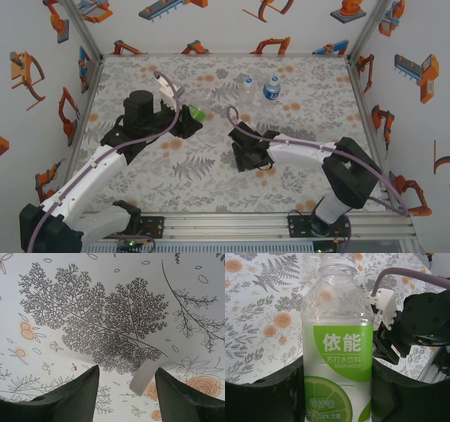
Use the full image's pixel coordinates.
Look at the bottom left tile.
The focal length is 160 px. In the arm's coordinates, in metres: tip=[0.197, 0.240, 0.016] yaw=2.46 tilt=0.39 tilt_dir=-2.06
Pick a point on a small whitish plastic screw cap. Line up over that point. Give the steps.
Small whitish plastic screw cap: at (144, 375)
Spot straight below the gripper: (127, 365)
Offset right in the image: about 0.017 m
Offset up in the image: about -0.008 m
Image right, in the arm's axes = (cos(yaw), sin(yaw)) = (cos(2.46), sin(2.46)) = (-0.777, 0.630)
Image up, in the arm's axes = (-sin(yaw), cos(yaw)) = (-0.630, -0.777)
Move = offset right * image right + offset up * image up = 0.017 * (-0.777, 0.630) + (-0.008) * (-0.630, -0.777) = (-0.008, 0.017) m
Goal = tip + move = (0.197, 0.240) + (-0.008, 0.017) = (0.189, 0.257) m
Length of the move = sqrt((-0.008)^2 + 0.017^2) = 0.019 m
Lined up before moving (within 0.02 m)? 0.019 < 0.02, so yes
